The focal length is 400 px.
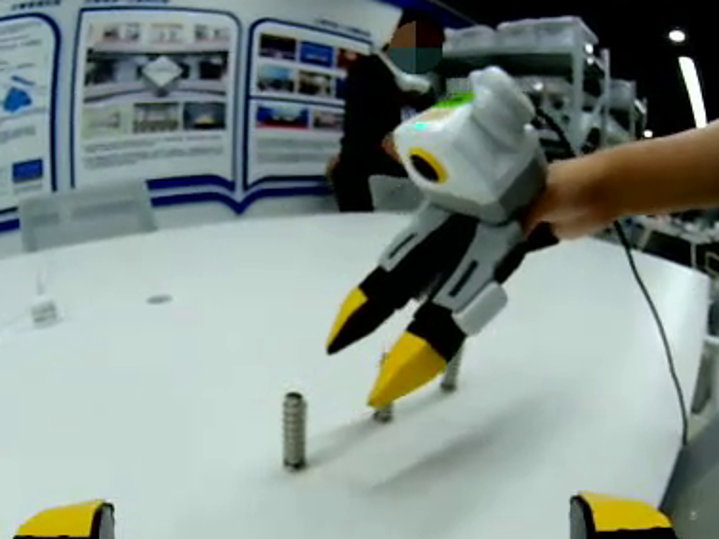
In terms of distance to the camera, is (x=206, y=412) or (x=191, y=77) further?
(x=191, y=77)

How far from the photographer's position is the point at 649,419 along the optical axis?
305mm

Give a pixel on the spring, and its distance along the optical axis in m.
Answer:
[296,431], 0.240 m

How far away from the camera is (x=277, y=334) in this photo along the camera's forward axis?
1.481 feet

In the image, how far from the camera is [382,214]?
146.9 centimetres

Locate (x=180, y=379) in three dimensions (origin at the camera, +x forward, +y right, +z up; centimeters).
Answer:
(33.9, -16.7, -10.0)

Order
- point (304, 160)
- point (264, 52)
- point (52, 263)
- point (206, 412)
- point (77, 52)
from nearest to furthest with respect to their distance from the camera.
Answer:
1. point (206, 412)
2. point (52, 263)
3. point (77, 52)
4. point (264, 52)
5. point (304, 160)

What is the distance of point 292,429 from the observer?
0.239 metres

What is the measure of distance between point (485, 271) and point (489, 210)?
0.035m

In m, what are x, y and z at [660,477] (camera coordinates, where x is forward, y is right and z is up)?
(0.227, 0.250, -0.157)

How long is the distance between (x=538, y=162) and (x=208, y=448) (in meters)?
0.289

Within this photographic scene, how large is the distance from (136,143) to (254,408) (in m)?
2.081

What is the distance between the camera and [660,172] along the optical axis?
0.204 metres

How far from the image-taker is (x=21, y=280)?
586mm

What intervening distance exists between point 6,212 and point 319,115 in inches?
78.74

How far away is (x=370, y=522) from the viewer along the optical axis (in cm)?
20.5

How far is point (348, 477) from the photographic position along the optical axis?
243 millimetres

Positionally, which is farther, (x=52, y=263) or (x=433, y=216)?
(x=52, y=263)
